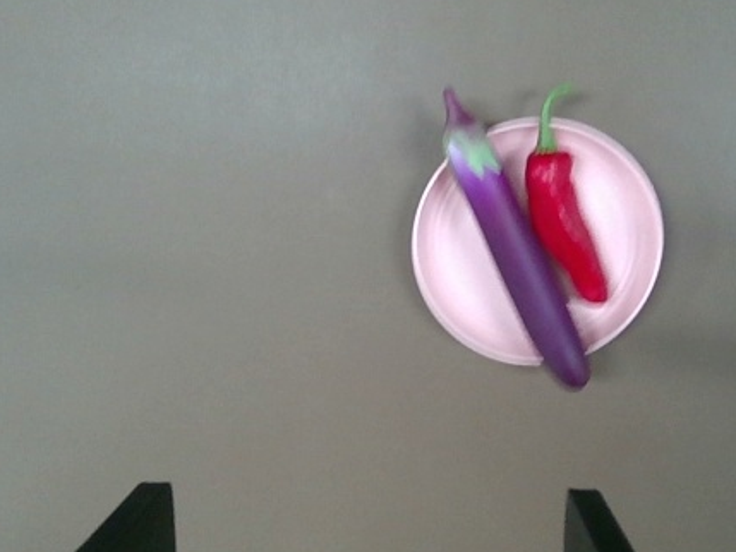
Operator: Nearer to camera: pixel (627, 547), or pixel (138, 57)? Tell me briefly.
Robot: Pixel (627, 547) is nearer the lens.
Operator: Nearer to camera: pixel (96, 107), or pixel (592, 84)? Tell me briefly.
Robot: Pixel (592, 84) is nearer the lens.
Operator: Along the viewing direction, how far away is pixel (62, 261)? Tell me briefly.
Robot: I'd say 64.8 cm.
Operator: Measure the straight-line distance from pixel (627, 547) to pixel (138, 57). Tell me briefly.
Robot: It's about 58.5 cm.
